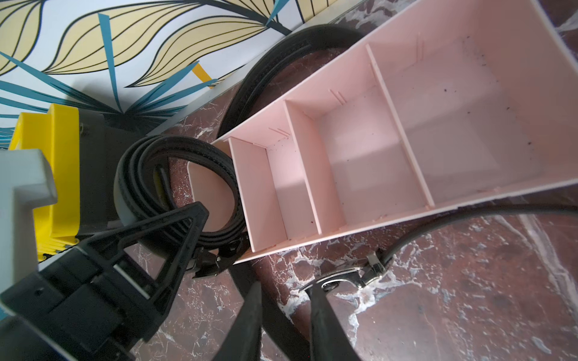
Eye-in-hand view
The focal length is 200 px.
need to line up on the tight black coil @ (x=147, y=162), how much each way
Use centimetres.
left: 11.7; up: 2.2
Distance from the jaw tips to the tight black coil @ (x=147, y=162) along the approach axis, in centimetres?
9.6
